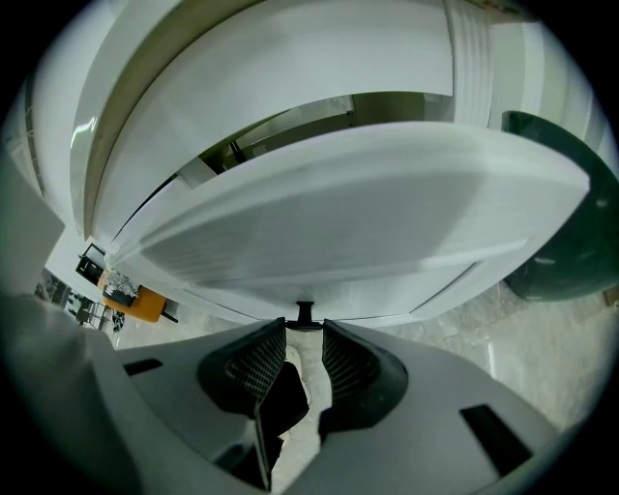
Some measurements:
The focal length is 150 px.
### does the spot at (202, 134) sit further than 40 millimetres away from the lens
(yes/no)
Yes.

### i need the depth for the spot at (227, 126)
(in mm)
89 millimetres.

